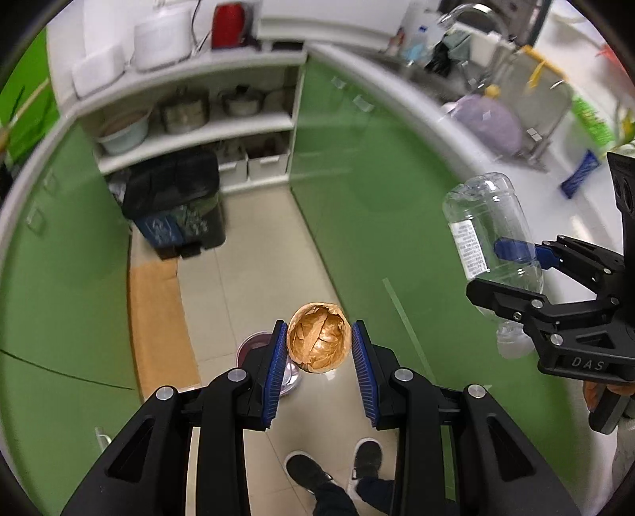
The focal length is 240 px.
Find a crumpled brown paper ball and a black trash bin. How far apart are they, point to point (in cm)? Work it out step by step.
Crumpled brown paper ball: pixel (320, 343), depth ≈ 11.4 cm
Black trash bin: pixel (175, 203), depth ≈ 72.8 cm
Difference in the image plane ≈ 57.8 cm
Depth difference = 72.8 - 11.4 = 61.4 cm
Distance = √(difference in the image plane² + depth difference²) = √(57.8² + 61.4²) = 84.3 cm
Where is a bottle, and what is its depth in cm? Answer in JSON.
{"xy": [492, 246], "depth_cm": 15.4}
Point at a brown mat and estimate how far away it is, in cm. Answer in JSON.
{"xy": [159, 326], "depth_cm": 84.7}
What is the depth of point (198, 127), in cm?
85.2
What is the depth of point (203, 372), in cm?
80.5
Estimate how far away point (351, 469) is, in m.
0.699
